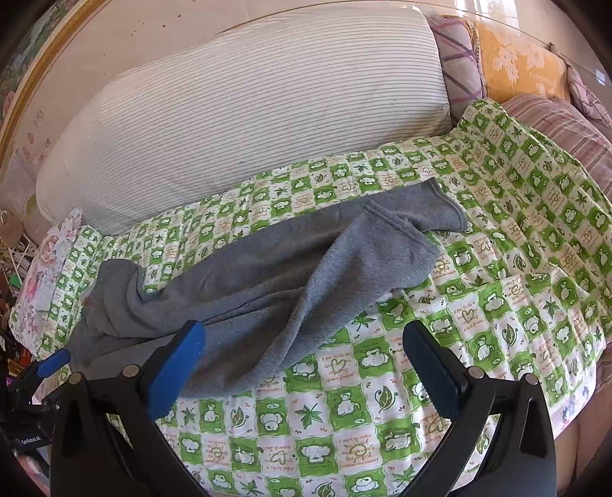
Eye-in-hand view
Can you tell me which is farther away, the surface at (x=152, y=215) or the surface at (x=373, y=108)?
surface at (x=152, y=215)

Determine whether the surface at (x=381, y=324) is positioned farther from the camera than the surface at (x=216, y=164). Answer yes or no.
No.

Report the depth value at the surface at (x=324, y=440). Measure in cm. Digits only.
17.0

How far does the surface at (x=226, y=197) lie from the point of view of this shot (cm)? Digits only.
48.1

